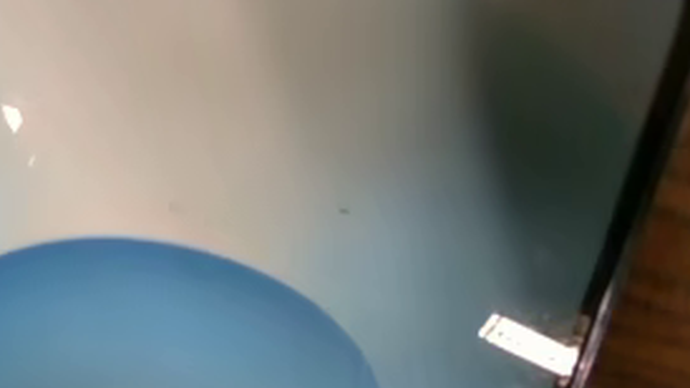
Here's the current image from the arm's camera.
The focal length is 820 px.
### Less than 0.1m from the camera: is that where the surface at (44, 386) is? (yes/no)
yes

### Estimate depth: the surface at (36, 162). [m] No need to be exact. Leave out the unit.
0.06

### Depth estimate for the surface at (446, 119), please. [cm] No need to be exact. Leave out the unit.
6

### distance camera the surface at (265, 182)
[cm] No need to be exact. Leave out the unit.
6

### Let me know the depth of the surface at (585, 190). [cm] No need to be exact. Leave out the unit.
6

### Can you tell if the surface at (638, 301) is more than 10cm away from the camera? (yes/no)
no

